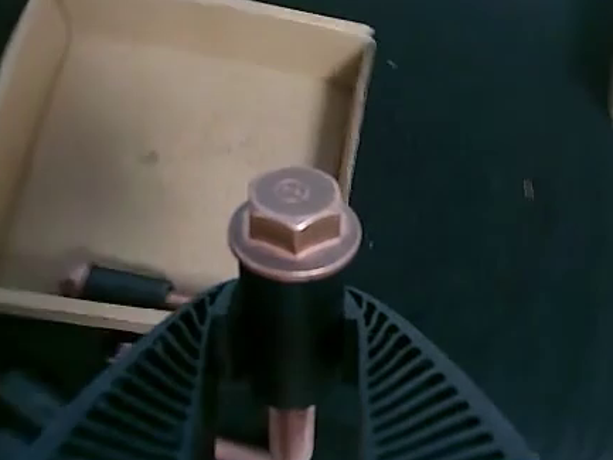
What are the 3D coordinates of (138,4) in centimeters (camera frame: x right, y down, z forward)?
(-8.4, -11.2, 31.3)

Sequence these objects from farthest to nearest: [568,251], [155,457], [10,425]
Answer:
[568,251], [10,425], [155,457]

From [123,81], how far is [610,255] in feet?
0.86

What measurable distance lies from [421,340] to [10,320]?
0.23 metres

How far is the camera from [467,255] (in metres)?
0.32

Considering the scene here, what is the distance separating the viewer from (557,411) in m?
0.29

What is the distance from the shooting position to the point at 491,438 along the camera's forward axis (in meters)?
0.09

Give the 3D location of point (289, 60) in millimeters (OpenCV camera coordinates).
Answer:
(-9, -89, 332)

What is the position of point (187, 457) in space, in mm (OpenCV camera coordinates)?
(-16, 30, 88)

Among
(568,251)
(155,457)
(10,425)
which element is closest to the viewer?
(155,457)

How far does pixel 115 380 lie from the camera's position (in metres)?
0.10

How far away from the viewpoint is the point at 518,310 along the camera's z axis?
31.0 cm

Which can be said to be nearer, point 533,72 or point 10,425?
point 10,425

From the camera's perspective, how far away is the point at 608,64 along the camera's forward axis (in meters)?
0.36

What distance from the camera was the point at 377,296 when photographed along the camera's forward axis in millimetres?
306

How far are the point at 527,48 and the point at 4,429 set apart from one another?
32.5 centimetres

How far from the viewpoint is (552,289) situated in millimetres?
315

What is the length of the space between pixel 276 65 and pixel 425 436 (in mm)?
274

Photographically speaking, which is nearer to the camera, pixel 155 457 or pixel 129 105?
pixel 155 457

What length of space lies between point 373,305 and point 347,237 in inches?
0.71

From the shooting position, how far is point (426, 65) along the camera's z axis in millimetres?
353

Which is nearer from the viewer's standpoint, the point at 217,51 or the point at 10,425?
the point at 10,425

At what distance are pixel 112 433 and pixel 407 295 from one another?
9.02 inches
